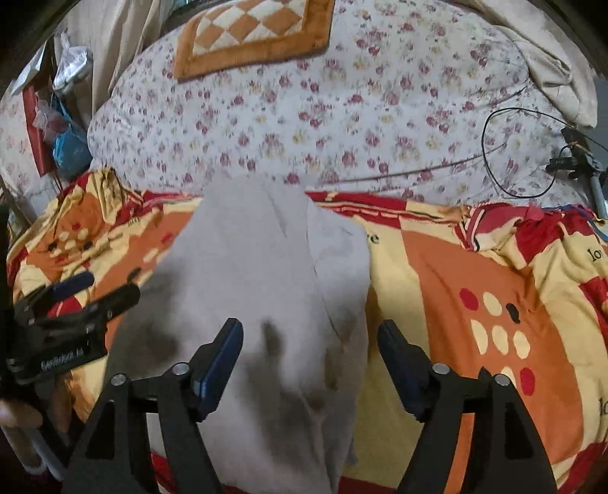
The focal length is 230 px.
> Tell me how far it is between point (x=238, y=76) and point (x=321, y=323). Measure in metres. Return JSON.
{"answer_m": 0.540}
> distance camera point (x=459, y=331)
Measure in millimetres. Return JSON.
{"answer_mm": 195}
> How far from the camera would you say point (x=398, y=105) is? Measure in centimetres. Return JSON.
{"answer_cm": 36.9}
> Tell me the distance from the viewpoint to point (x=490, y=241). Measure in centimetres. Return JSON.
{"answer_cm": 29.6}
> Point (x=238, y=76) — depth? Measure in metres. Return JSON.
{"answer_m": 0.386}
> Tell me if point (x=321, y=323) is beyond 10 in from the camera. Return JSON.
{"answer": false}
